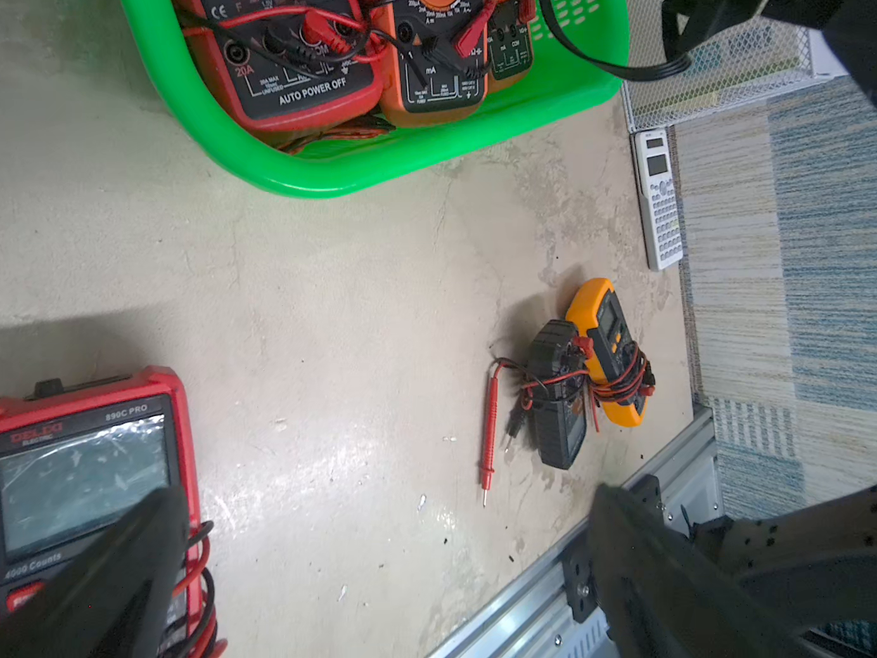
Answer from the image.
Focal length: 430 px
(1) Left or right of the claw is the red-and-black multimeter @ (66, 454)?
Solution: left
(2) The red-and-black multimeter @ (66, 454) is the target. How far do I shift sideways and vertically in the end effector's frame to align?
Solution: left: 131 millimetres; down: 53 millimetres
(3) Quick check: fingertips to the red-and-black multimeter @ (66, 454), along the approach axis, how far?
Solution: about 59 millimetres
